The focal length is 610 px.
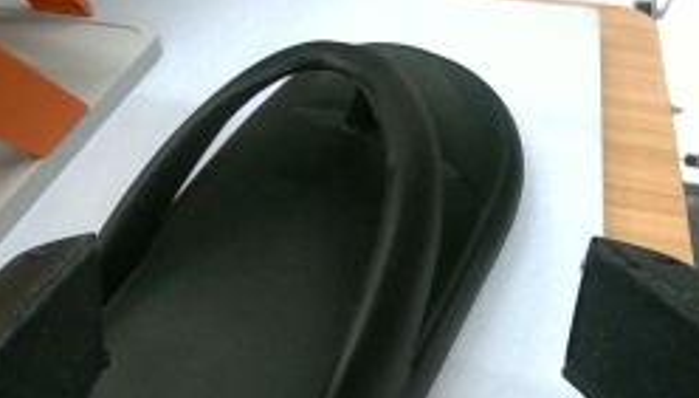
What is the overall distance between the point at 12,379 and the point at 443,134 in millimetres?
207

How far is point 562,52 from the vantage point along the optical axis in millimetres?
341

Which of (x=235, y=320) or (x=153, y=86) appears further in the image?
(x=153, y=86)

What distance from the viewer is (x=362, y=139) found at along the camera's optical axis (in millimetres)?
255

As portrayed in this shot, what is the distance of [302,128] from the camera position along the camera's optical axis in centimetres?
25.7

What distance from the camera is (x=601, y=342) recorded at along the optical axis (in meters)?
0.093

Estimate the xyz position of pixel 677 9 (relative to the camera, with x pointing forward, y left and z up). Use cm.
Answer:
(164.1, -79.6, 45.9)

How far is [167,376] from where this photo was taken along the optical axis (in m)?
0.171

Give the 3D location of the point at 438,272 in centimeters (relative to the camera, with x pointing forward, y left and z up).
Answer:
(19.5, -2.7, -2.3)

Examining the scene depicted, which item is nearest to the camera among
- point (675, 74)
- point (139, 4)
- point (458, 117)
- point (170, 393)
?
point (170, 393)

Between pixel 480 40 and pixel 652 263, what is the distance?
27.7 centimetres

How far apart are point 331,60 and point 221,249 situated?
0.247 feet

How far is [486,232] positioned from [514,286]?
2.7cm

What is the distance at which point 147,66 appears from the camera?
0.318 meters

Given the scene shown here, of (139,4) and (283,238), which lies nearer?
(283,238)

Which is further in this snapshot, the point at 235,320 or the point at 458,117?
the point at 458,117

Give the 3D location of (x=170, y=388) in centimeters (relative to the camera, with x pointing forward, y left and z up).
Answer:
(16.8, 5.1, -5.4)

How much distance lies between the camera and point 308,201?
0.740ft

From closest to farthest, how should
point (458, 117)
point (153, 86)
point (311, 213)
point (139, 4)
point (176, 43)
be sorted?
point (311, 213)
point (458, 117)
point (153, 86)
point (176, 43)
point (139, 4)

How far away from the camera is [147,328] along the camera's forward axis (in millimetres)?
182

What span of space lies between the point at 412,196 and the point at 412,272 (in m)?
0.021

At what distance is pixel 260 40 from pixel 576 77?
0.541 ft

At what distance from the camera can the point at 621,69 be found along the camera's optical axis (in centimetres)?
36.7
